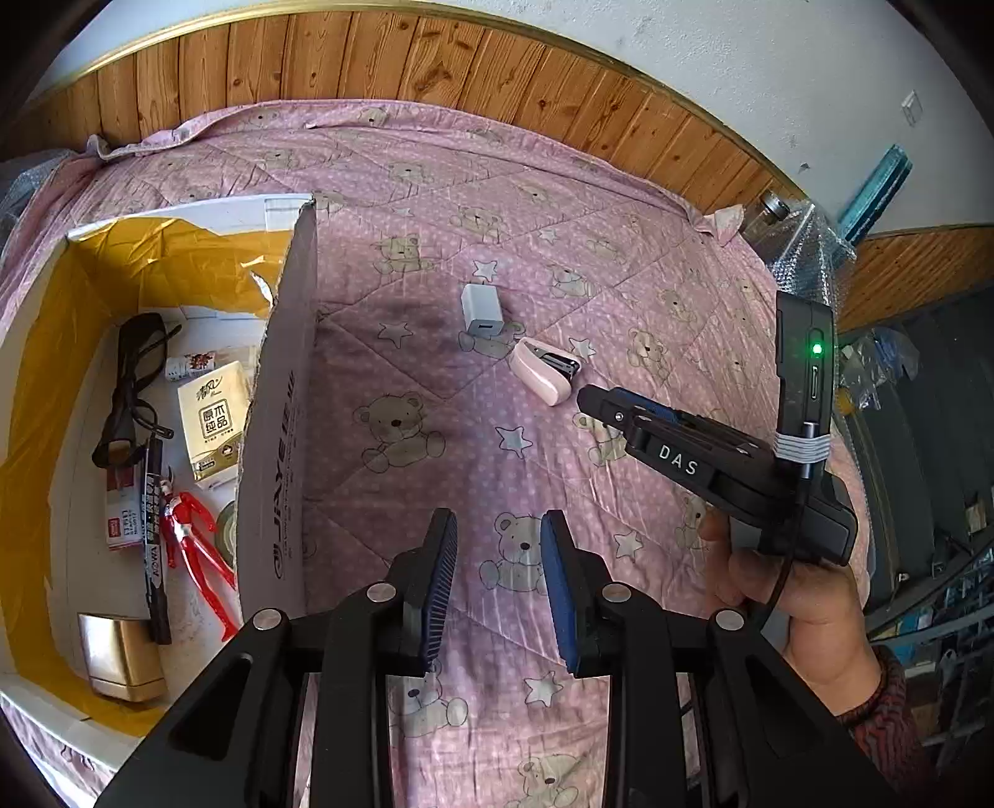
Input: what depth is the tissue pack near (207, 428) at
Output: approx. 19.5 cm
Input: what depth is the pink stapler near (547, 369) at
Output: approx. 30.6 cm
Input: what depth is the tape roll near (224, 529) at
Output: approx. 18.9 cm
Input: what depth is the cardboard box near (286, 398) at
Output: approx. 17.3 cm
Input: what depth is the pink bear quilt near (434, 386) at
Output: approx. 29.2 cm
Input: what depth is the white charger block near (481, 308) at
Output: approx. 31.8 cm
